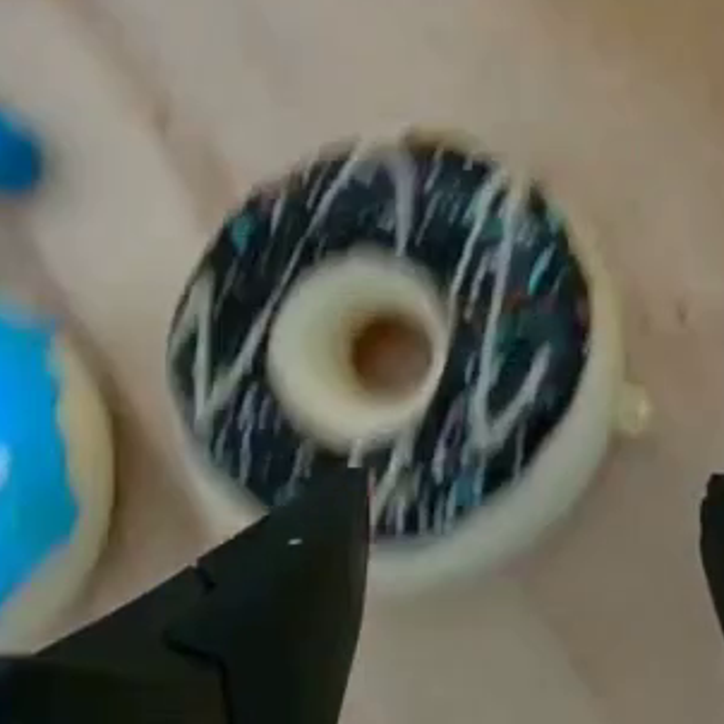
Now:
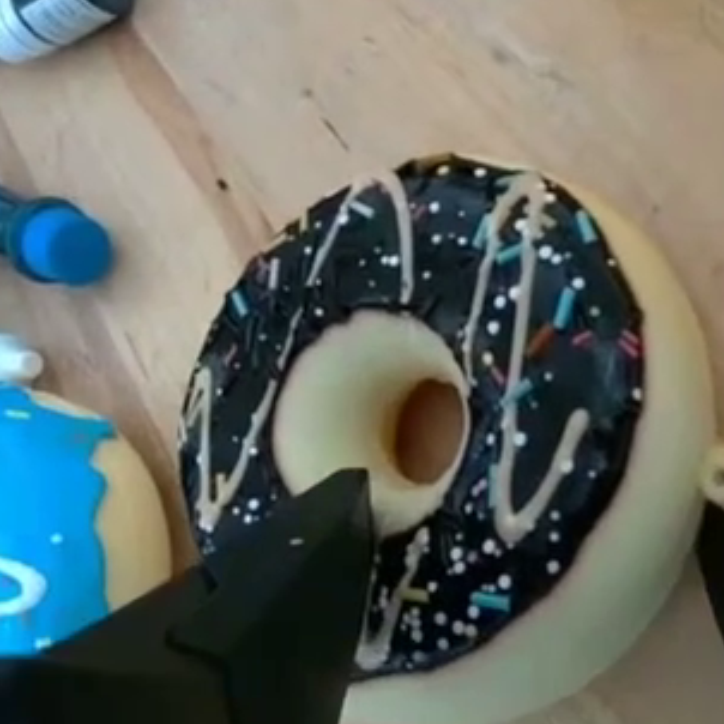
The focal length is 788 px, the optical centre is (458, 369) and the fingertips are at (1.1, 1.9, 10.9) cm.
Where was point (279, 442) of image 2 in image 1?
[273, 357]
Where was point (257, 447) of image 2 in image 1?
[252, 359]
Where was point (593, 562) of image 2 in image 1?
[542, 469]
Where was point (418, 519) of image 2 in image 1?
[398, 430]
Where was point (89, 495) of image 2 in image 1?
[47, 391]
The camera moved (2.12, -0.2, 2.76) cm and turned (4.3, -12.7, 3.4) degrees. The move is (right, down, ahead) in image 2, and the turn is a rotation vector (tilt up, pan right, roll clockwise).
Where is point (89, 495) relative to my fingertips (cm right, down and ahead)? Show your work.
Match in image 1: (47, 391)
Lens distortion: small
Without the rotation = (47, 391) rotated by (-4.3, 12.7, -3.4) degrees = (251, 464)
Shift in x = 251 - 89 = 162 px
Pixels from centre = 251 - 458 = -207 px
Depth = (focal length × move right - pixels from centre × move ahead) / shift = (788 × 2.12 - (-207) × 2.76) / 162 = (1670.56 - (-571.32)) / 162 = 2241.88 / 162 = 13.8 cm
Right of the camera = (x - centre x) × depth / focal length = (89 - 458) × 13.8 / 788 = -6.5 cm
Down from the camera = (y - centre y) × depth / focal length = (495 - 369) × 13.8 / 788 = 2.2 cm
From the fingertips = (right, down, depth) - fingertips = (-6.5, 2.2, 13.8) - (1.1, 1.9, 10.9) = (-7.6, 0.3, 2.9) cm
If I closed now, would that point be between the fingertips? no
